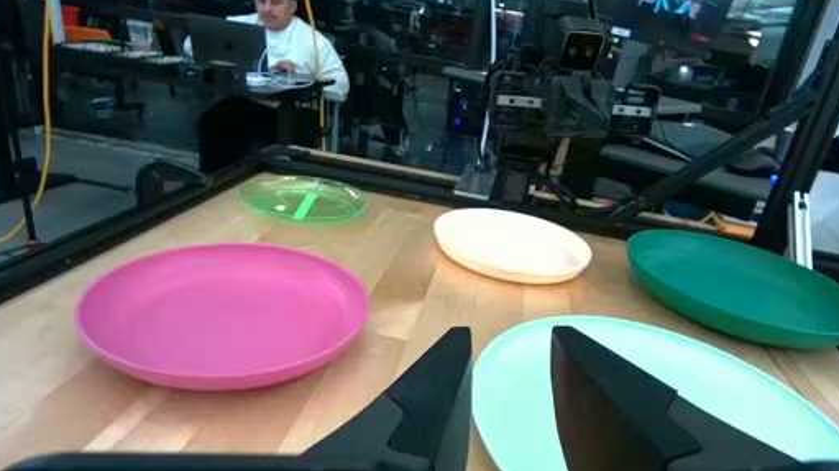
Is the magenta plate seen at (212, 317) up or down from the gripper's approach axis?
Down.
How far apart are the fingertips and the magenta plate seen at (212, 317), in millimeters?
Approximately 363 mm.
